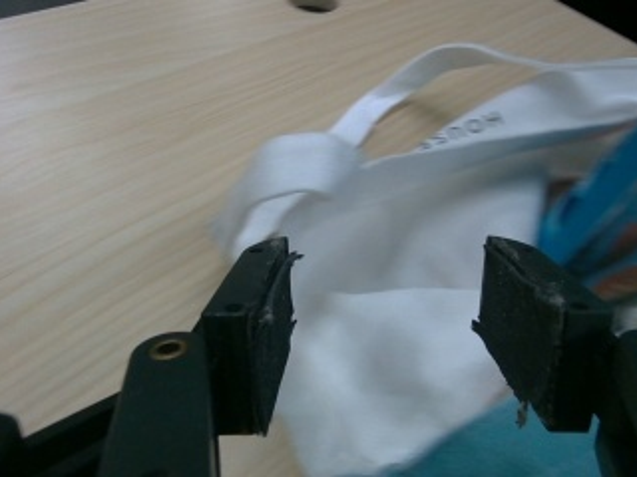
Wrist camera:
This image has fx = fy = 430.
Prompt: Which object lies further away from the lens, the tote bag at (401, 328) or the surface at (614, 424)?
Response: My answer is the tote bag at (401, 328).

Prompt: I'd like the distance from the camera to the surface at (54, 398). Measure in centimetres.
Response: Roughly 18.5 centimetres from the viewpoint.

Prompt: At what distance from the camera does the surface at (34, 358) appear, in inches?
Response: Looks like 7.6 inches.

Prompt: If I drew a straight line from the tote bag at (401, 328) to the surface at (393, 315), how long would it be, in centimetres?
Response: 0.7 centimetres

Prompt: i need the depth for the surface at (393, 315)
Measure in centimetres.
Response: 19.2 centimetres, roughly.

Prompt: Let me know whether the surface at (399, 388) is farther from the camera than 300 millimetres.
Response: no

